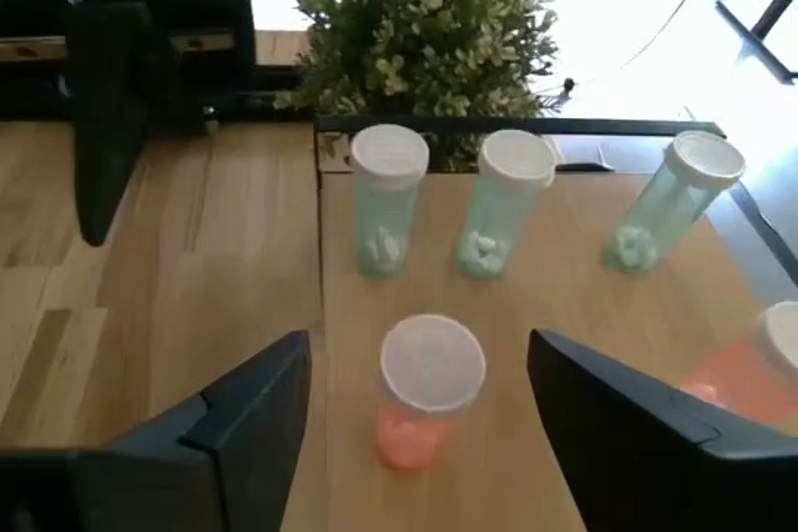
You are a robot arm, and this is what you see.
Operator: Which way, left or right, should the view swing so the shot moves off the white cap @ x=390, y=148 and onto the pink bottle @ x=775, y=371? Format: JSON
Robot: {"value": "right"}
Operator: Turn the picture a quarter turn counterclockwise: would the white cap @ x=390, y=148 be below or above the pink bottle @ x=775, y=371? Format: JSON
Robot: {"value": "below"}
